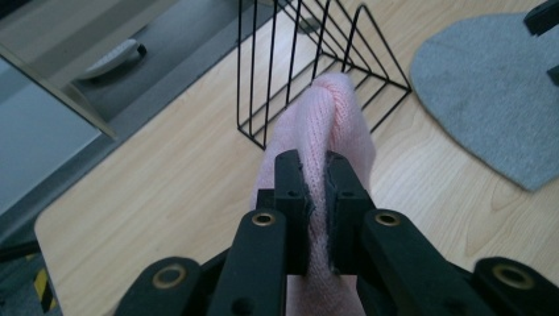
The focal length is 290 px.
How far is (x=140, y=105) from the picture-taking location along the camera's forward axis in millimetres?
1484

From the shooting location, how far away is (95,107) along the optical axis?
1583 millimetres

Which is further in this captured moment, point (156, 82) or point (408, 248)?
point (156, 82)

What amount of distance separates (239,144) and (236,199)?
0.09 m

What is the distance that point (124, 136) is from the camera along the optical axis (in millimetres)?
1393

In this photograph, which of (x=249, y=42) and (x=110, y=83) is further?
(x=110, y=83)

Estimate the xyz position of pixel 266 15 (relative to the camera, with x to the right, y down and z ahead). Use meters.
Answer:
(-0.074, -0.810, 1.612)

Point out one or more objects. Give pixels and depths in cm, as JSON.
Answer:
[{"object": "pink beanie", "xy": [332, 109], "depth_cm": 11.0}]

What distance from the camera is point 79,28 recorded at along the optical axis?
3.653 ft

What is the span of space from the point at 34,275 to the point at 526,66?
5.164 feet

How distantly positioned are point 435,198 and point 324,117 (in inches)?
10.02

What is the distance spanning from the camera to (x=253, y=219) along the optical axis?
7.2cm

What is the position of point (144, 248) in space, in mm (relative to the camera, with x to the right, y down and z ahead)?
(-173, 115, 363)

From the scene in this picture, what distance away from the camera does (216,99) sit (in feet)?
1.56

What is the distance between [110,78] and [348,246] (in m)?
1.98

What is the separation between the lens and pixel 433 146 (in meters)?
0.33

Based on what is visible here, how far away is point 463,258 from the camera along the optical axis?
26.8 cm

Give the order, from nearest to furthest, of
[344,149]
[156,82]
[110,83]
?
[344,149] < [156,82] < [110,83]
